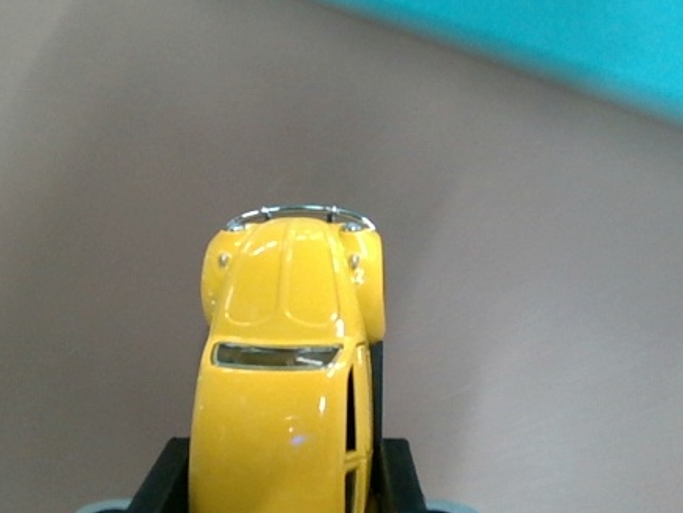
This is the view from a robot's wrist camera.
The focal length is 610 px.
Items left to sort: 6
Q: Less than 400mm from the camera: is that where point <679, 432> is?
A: yes
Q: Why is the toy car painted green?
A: The toy car isn't green; it's yellow.
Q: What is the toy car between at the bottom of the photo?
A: the black gripper jaws
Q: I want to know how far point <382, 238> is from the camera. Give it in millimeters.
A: The depth is 253mm.
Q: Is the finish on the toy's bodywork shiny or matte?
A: shiny
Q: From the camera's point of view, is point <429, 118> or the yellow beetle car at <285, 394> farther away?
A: Point <429, 118> is farther.
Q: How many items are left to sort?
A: 6 items
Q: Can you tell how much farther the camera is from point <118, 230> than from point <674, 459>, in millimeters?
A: Just about 49mm.
